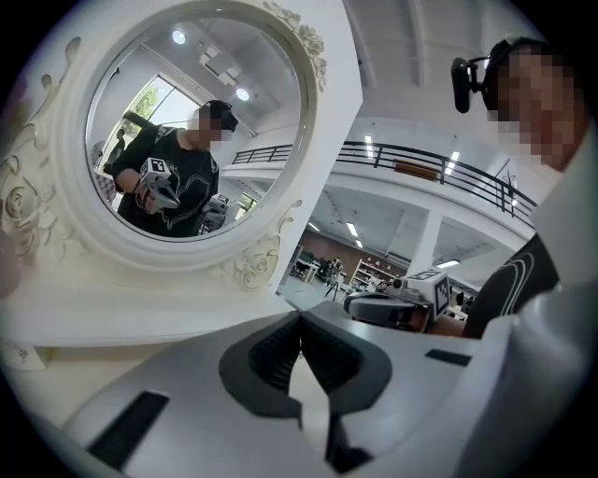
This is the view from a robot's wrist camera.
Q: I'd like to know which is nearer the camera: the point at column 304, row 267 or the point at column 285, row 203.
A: The point at column 285, row 203, by the look of it.
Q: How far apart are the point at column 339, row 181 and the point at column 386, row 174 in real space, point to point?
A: Roughly 0.87 m in a straight line.
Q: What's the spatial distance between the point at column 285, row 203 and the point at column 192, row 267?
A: Somewhere around 0.27 m.
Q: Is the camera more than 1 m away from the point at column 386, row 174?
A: yes
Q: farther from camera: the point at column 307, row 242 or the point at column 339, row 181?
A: It would be the point at column 307, row 242.
